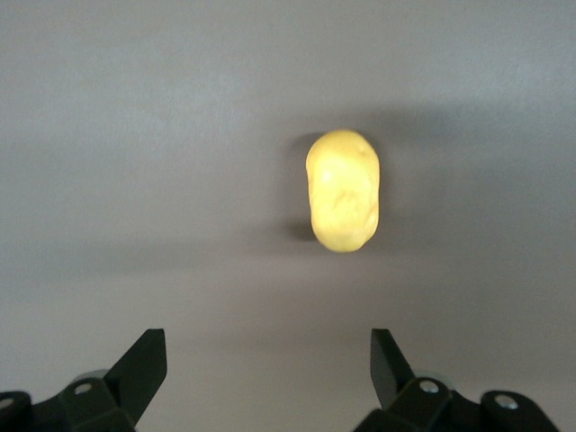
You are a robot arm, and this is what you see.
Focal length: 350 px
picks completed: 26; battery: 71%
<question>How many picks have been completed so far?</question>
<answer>26 picks</answer>
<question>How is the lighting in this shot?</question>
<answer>The lighting is soft and uneven, with faint shadows on the surface and a bright look to the yellow object.</answer>
<question>Need the farther of the spot at <178, 297> and the potato located at <341, 190> from the camera.</question>
<answer>The spot at <178, 297>, it's more distant.</answer>
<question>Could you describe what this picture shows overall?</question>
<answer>A yellow, rounded, oblong object that looks like a potato sits on a plain grey surface. Two black gripper fingers with visible screws reach in from the bottom corners.</answer>
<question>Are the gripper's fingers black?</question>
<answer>Yes, both gripper fingers are black.</answer>
